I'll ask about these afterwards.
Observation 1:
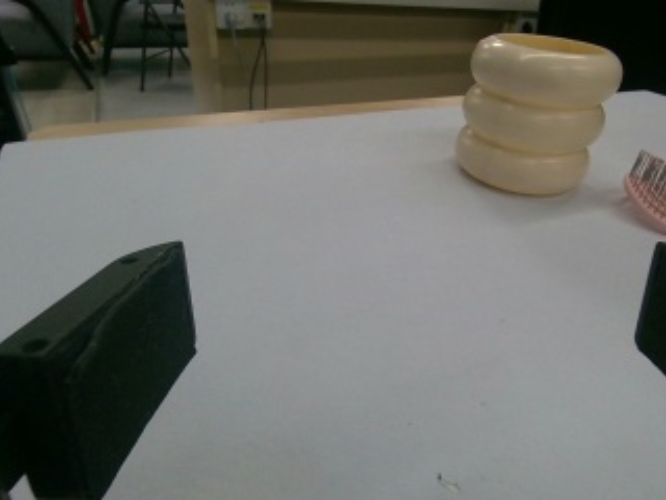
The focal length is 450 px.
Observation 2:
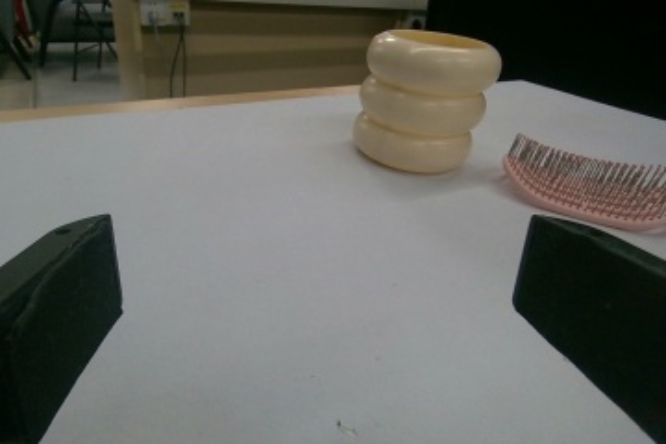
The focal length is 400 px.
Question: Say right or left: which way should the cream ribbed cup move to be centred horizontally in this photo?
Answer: left

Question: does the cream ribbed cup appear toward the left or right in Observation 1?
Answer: right

